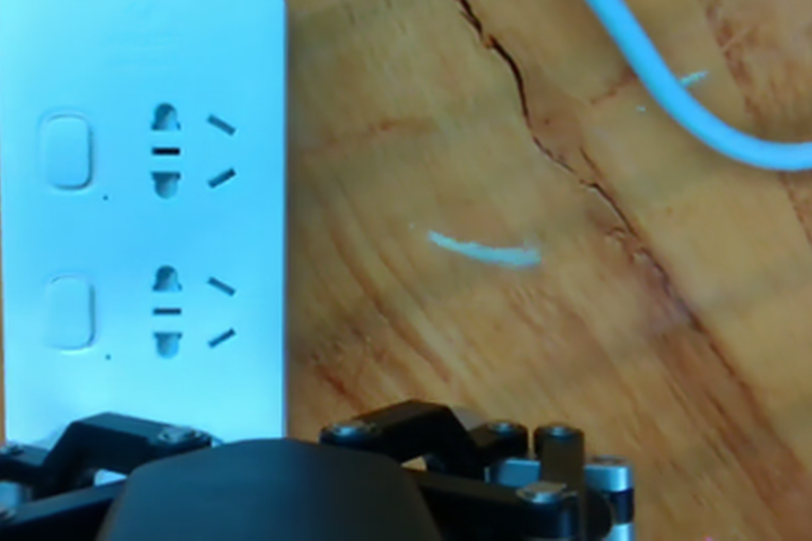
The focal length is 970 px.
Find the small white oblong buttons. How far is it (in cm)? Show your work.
Pixel: (70, 156)
Edges: (66, 115), (66, 189)
Apparent size = 189 - 115 = 74 px
Real size ≈ 1.9 cm
Depth = focal length × real size / apparent size = 970 × 1.9 / 74 = 24.9 cm
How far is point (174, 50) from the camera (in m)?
0.248
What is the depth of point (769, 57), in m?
0.273
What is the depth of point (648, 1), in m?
0.272
